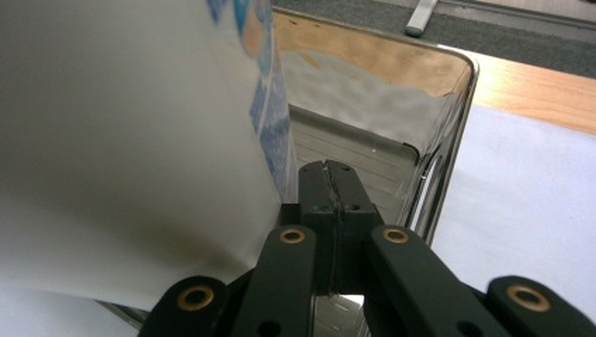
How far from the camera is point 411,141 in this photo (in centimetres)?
19.5

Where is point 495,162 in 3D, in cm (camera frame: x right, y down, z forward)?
(12.5, -0.4, 19.2)

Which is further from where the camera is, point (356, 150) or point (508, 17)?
point (508, 17)

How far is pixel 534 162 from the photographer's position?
19.0 centimetres

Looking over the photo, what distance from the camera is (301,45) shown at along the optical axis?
0.18 metres

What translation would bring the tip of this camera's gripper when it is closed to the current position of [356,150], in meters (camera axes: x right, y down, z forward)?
(0.030, -0.018, 0.089)

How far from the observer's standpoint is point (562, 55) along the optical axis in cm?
111.8

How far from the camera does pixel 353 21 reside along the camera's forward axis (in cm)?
129.8

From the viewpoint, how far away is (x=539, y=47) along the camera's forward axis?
1145 millimetres

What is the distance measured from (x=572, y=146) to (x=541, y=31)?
53.55 inches

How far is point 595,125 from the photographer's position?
0.22 m

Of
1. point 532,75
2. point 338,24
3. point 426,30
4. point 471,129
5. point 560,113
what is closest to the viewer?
point 338,24

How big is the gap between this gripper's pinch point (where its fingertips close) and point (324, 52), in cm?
9.5

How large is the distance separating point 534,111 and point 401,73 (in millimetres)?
146

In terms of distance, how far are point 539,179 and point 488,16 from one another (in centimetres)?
139.1

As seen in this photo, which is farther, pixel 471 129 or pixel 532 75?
pixel 532 75

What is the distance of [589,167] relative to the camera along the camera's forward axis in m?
0.19

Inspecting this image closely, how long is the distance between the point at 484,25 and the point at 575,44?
0.32 m

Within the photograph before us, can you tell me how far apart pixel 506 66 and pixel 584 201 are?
136 millimetres

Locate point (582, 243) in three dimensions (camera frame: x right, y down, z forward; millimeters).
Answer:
(155, 41, 165)

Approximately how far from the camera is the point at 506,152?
19.5 centimetres

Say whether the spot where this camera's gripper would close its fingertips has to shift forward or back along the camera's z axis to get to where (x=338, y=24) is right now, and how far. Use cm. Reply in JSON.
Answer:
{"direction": "forward", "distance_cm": 4.4}

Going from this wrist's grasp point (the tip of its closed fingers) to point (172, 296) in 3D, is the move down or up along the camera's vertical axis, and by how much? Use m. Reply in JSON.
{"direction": "down", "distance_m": 0.017}

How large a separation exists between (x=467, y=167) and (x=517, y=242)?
0.164ft

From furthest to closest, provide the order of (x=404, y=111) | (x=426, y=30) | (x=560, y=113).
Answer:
(x=426, y=30) > (x=560, y=113) > (x=404, y=111)

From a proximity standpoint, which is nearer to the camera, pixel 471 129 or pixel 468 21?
pixel 471 129

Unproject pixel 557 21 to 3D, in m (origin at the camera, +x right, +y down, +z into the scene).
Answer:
(1.030, -0.581, 1.204)
